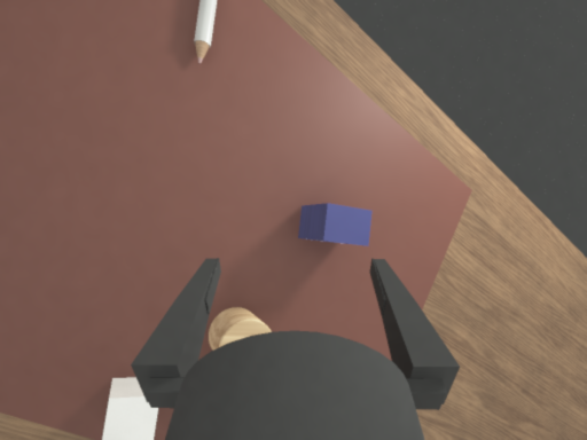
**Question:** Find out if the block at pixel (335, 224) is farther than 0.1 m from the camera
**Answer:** Yes

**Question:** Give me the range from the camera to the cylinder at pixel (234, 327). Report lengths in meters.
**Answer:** About 0.248 m

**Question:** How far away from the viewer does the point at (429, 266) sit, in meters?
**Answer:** About 0.379 m

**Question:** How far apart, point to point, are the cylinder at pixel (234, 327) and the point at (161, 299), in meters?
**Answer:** About 0.064 m

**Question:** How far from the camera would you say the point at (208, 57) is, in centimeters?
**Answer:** About 28.0 cm

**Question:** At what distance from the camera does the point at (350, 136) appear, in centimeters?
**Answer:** About 33.7 cm

